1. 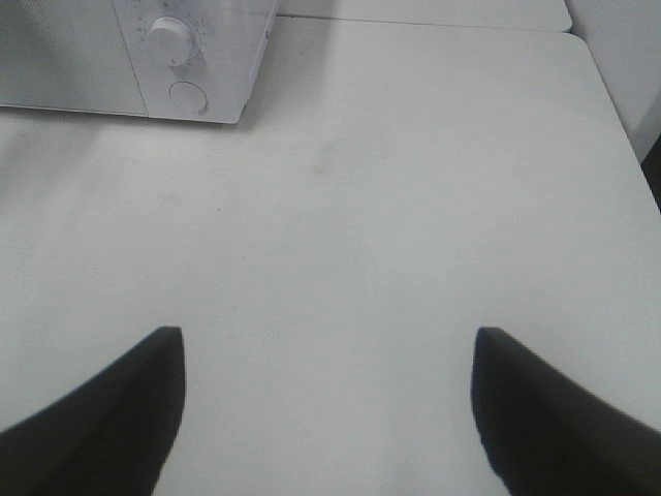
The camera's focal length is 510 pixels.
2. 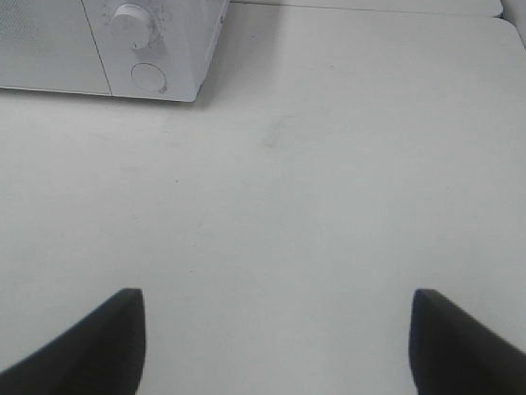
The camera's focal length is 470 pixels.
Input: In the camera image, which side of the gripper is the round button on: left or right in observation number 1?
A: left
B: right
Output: A
